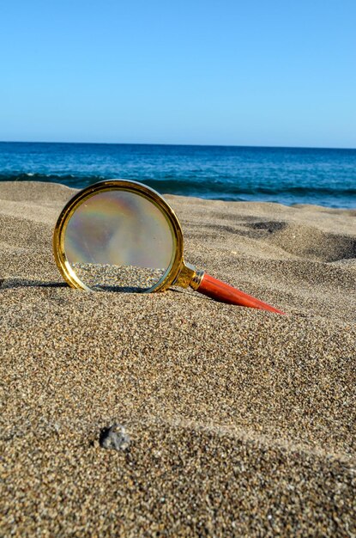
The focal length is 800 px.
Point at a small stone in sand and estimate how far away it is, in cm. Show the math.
Pixel: (115, 437)
Opposite edges: (100, 436), (129, 440)
Span in the image = sqrt((129 - 100)^2 + (440 - 436)^2) = 29 px
Real span: about 1.5 cm
Depth = focal length * real span / span in the image = 800 * 1.5 / 29 = 41.4 cm
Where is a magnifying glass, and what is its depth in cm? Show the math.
Pixel: (130, 245)
Opposite edges: (60, 214), (281, 312)
Span in the image = sqrt((281 - 60)^2 + (312 - 214)^2) = 242 px
Real span: about 16.0 cm
Depth = focal length * real span / span in the image = 800 * 16.0 / 242 = 52.9 cm
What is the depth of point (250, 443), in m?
0.415
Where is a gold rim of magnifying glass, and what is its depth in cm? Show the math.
Pixel: (149, 194)
Opposite edges: (58, 217), (199, 272)
Span in the image = sqrt((199 - 58)^2 + (272 - 217)^2) = 151 px
Real span: about 9.9 cm
Depth = focal length * real span / span in the image = 800 * 9.9 / 151 = 52.5 cm
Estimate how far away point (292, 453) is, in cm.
41.2
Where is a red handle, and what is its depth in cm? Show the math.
Pixel: (231, 294)
Opposite edges: (201, 283), (284, 313)
Span in the image = sqrt((284 - 201)^2 + (313 - 283)^2) = 88 px
Real span: about 6.1 cm
Depth = focal length * real span / span in the image = 800 * 6.1 / 88 = 55.5 cm
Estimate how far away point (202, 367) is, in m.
0.478
